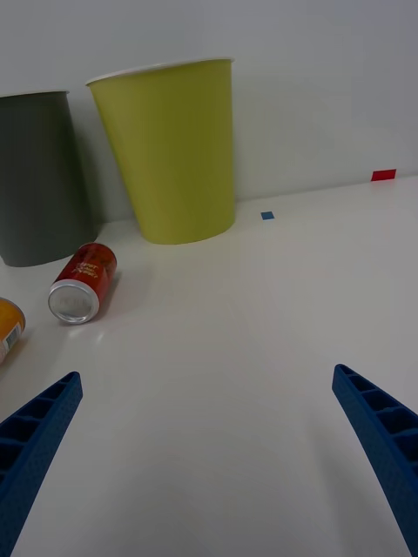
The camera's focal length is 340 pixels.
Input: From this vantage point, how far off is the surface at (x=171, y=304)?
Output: Depth: 0.367 metres.
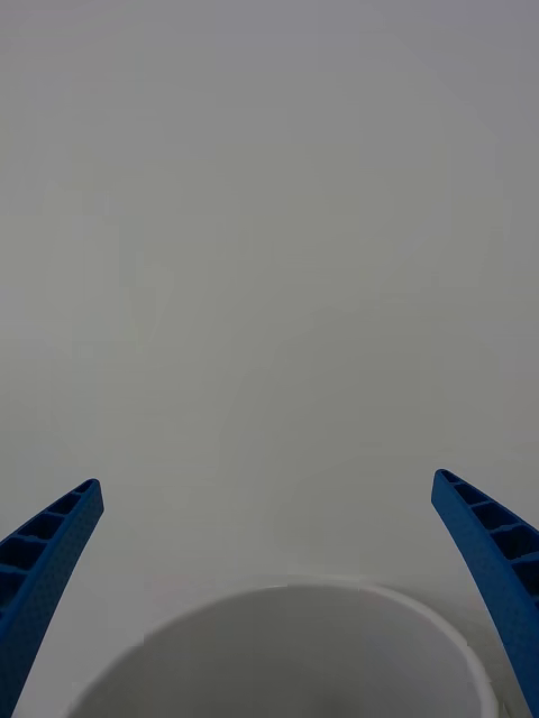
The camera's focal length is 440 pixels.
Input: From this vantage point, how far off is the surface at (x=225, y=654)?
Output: Depth: 0.293 metres.
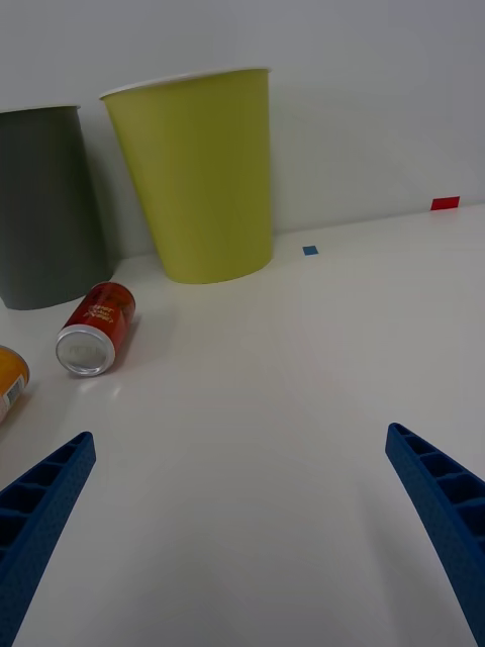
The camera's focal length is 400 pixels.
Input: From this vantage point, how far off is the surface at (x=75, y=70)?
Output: Depth: 0.533 metres.
